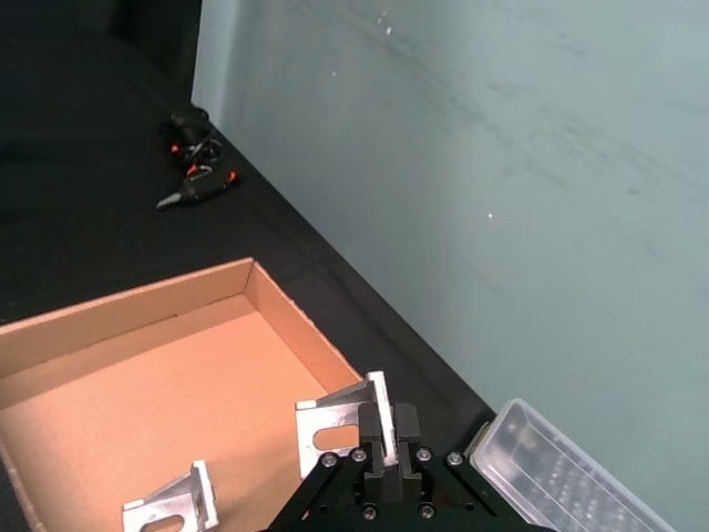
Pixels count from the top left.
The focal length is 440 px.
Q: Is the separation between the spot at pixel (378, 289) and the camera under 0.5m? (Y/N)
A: N
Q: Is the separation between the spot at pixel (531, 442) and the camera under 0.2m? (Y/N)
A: N
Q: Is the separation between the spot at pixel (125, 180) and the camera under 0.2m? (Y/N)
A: N
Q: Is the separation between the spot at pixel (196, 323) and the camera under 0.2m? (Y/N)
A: N
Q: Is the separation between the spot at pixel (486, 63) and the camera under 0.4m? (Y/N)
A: N
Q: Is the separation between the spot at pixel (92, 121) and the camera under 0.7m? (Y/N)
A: Y
